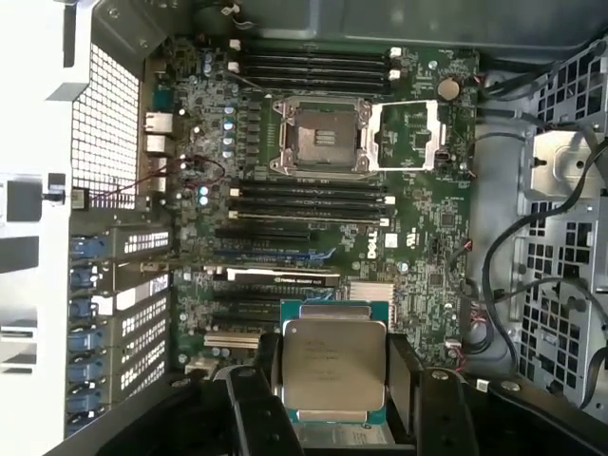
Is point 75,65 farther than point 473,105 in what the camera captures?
No

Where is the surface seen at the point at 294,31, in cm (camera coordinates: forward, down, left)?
(34.5, -18.5, 0.9)

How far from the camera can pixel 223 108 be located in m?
0.36

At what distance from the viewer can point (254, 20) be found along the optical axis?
33.0 cm

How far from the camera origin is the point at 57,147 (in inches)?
8.28

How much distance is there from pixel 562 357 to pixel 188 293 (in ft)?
1.11

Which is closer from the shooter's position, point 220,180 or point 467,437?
point 467,437

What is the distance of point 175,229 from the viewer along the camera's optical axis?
363 millimetres

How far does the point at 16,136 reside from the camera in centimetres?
38.2

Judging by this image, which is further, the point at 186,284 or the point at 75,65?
the point at 186,284

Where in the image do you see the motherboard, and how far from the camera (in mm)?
(418,256), 365 mm

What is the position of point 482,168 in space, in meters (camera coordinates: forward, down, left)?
(0.376, -0.064, -0.178)

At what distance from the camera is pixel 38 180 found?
38.1cm

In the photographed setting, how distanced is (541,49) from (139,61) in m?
0.37

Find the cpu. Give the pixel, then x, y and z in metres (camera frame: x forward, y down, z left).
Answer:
(332,369), at (0.156, 0.057, -0.011)

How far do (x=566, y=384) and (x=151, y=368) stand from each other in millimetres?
351

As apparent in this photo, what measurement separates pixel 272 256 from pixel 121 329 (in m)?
0.14

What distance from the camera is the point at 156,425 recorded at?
88 mm

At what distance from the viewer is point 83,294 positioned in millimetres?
247
